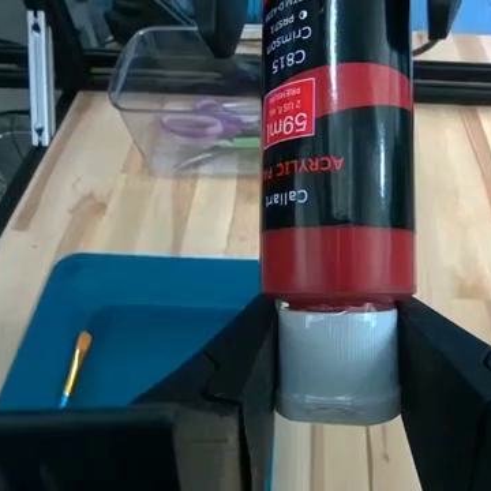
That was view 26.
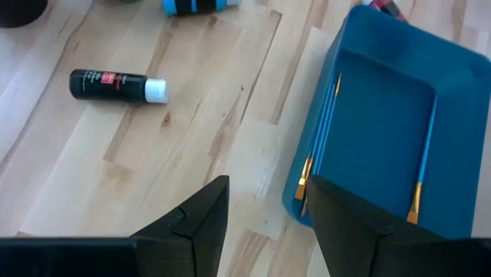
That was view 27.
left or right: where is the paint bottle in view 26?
Right

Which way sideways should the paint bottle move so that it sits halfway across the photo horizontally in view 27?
Right

